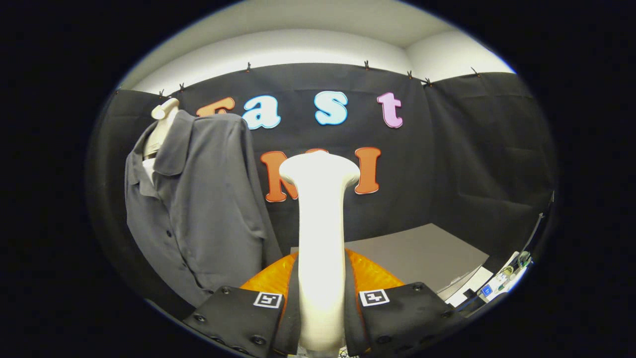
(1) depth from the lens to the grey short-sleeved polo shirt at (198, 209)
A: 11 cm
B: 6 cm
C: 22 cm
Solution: C
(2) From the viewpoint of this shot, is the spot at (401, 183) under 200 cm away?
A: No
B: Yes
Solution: B
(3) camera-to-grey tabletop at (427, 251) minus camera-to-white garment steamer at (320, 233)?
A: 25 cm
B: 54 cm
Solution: A
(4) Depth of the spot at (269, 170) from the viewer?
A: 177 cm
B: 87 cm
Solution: B
